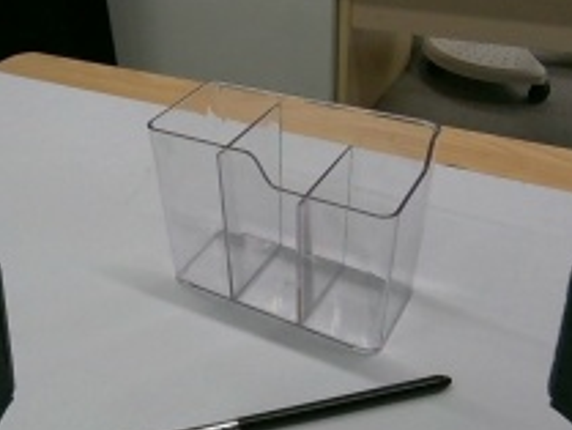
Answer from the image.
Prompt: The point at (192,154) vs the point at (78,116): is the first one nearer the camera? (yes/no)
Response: yes

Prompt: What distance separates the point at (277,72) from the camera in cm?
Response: 166 cm

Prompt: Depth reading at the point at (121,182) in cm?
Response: 44 cm

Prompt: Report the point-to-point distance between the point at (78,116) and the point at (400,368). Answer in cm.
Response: 38 cm

